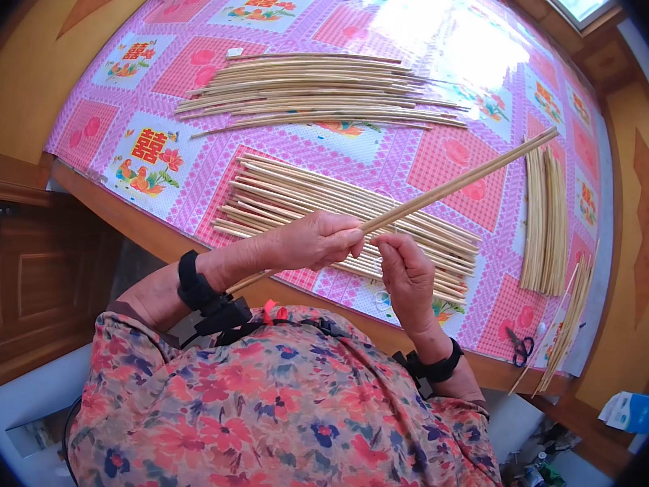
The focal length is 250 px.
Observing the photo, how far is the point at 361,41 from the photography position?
537 mm

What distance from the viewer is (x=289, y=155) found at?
1.726 feet

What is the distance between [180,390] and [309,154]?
1.641 feet

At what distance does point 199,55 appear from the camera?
50.9 centimetres

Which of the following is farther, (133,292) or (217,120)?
(217,120)

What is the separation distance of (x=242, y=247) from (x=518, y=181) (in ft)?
2.568

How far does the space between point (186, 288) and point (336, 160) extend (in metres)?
0.416

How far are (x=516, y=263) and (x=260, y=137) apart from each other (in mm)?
767

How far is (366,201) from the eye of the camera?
534 mm

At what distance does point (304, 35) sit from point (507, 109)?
0.695 metres

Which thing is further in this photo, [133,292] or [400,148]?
[400,148]

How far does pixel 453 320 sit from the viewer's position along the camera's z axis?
1.783 feet

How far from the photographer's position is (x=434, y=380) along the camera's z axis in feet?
0.940

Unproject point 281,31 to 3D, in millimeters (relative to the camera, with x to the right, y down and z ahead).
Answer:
(-118, -610, 517)

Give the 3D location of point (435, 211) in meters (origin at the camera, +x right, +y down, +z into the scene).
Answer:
(0.264, -0.075, 0.549)

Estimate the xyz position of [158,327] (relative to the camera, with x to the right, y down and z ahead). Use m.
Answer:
(-0.187, 0.096, 0.226)

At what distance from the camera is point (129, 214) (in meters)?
0.509

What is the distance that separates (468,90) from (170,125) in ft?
2.820

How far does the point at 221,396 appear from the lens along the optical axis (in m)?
0.153

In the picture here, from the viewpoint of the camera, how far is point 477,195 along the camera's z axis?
55.6cm
